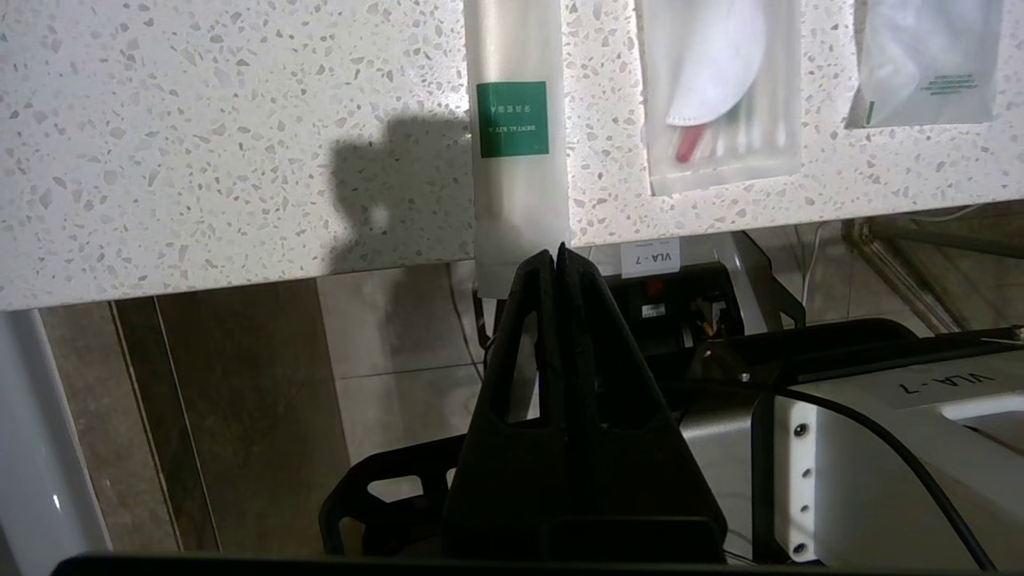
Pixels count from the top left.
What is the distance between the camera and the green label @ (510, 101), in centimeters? Roughly 20.3 centimeters from the viewpoint.
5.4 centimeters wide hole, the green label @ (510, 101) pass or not yep
